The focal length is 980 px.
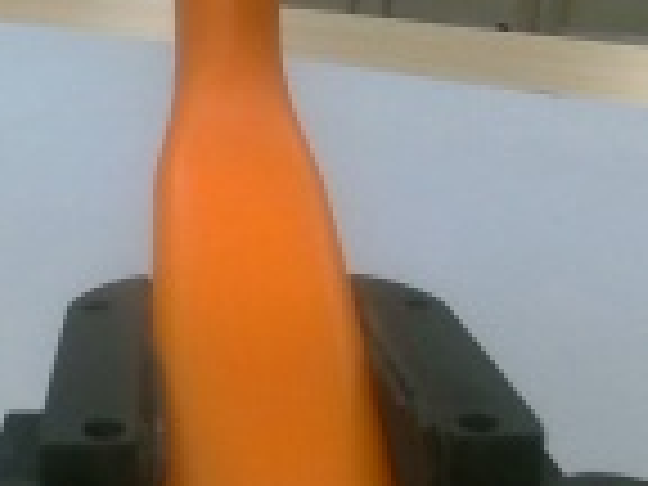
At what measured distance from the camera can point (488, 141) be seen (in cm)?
34.6

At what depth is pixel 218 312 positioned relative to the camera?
3.93 inches

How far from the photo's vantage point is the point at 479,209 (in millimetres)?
312

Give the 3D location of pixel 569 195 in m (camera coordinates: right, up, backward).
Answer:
(0.074, 0.014, -0.320)

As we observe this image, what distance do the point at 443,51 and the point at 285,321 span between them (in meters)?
0.374

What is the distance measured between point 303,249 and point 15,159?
0.246 metres

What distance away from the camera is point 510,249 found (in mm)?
294

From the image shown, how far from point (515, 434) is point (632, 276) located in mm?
217

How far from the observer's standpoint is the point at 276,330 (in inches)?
3.82

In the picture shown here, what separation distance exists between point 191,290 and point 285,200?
0.024 m

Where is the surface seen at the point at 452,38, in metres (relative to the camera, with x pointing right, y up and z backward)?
(0.056, 0.093, -0.470)

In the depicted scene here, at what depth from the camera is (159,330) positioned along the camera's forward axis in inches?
3.98

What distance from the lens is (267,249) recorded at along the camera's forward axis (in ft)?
0.369

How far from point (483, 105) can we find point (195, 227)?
265mm

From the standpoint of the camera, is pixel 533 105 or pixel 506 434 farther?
pixel 533 105

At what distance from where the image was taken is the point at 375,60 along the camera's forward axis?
44.8cm

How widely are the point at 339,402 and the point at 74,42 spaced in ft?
1.169

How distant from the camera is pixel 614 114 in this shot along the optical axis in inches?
14.34

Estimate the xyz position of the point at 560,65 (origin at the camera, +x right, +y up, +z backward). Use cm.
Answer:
(9.8, 7.5, -44.4)
